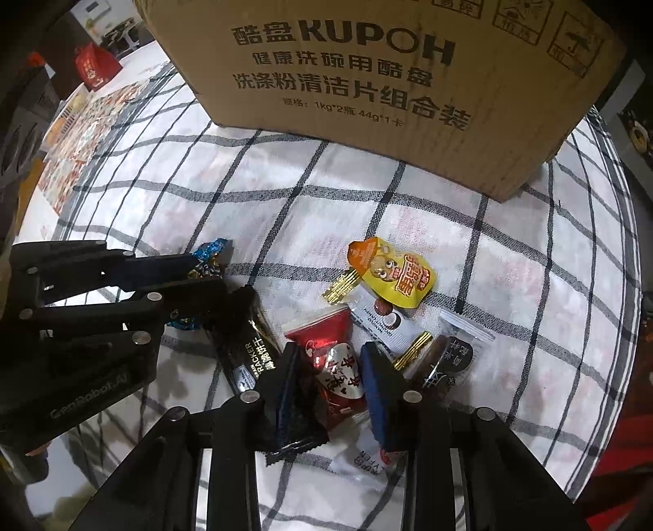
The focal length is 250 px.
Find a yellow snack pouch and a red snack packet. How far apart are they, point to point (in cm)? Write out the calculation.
Yellow snack pouch: at (402, 277), depth ~ 11.6 cm
Red snack packet: at (323, 332), depth ~ 11.7 cm
Gap across the image ~ 4.6 cm
Depth gap = 11.7 - 11.6 = 0.1 cm
Total distance = sqrt(gap across the image**2 + depth gap**2) = sqrt(4.6**2 + 0.1**2) = 4.6 cm
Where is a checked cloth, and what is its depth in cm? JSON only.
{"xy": [545, 266], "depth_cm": 12.3}
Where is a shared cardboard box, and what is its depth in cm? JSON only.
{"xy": [472, 92], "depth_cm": 7.0}
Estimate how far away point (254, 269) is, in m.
0.144
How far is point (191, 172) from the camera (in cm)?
16.6
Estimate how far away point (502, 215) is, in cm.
13.3
